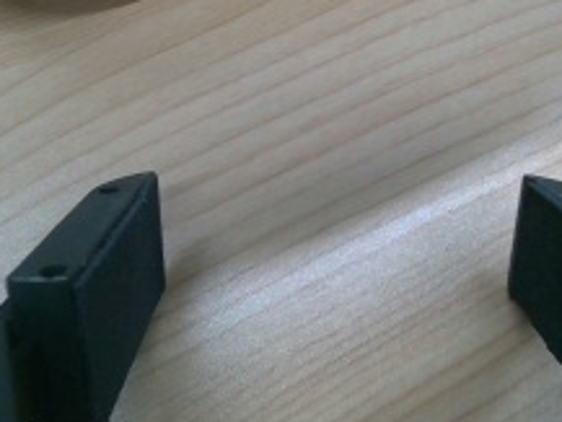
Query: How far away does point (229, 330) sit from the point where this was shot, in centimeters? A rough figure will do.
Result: approximately 10 cm
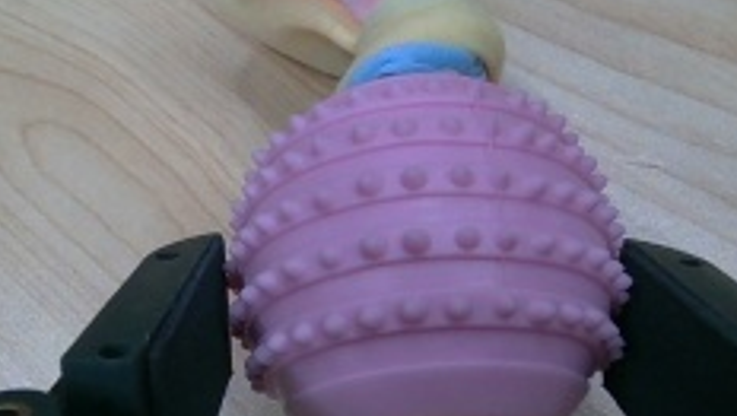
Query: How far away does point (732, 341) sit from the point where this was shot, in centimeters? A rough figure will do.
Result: approximately 7 cm
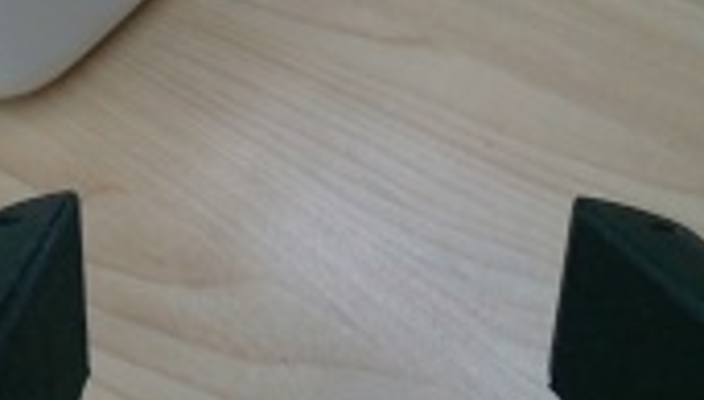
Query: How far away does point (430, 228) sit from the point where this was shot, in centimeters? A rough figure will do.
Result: approximately 26 cm
